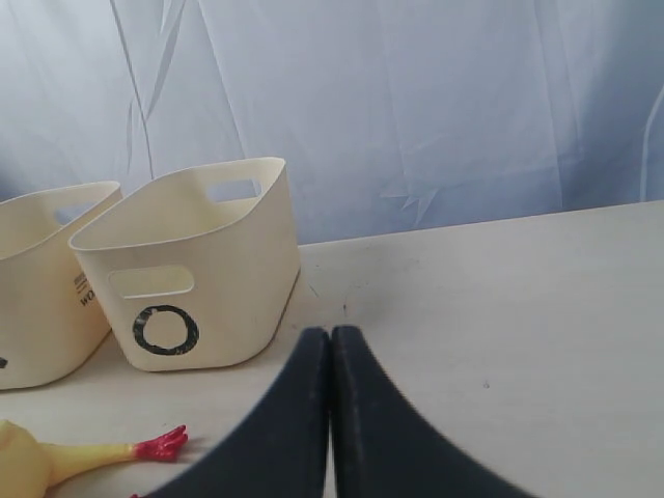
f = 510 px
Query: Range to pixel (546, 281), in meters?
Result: 0.541
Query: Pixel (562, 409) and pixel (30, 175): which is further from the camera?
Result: pixel (30, 175)
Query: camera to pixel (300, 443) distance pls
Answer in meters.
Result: 0.071
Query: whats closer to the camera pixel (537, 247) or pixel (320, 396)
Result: pixel (320, 396)
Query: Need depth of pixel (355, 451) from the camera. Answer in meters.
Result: 0.070
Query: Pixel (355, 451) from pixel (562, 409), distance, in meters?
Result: 0.369
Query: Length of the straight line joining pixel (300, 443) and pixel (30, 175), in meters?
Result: 1.007
